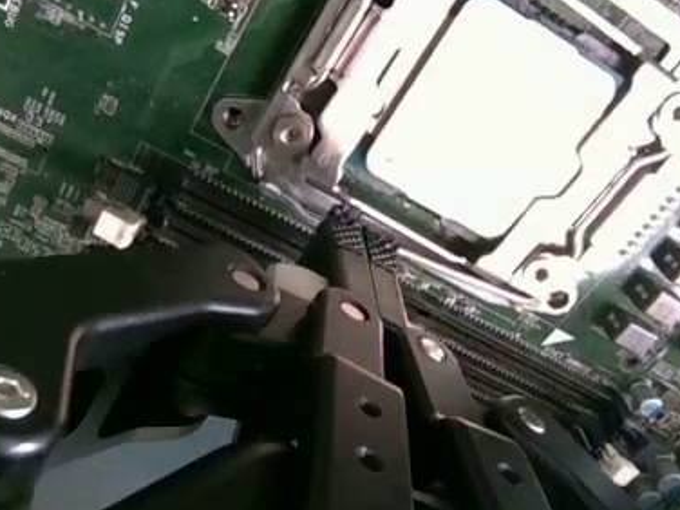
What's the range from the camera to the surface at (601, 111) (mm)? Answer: 159 millimeters
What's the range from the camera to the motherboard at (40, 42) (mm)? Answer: 152 millimeters
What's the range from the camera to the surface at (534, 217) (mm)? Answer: 170 millimeters
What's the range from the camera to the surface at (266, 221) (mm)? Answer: 172 millimeters
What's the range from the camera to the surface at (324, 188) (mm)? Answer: 166 millimeters
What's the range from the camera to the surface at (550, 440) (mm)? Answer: 113 millimeters
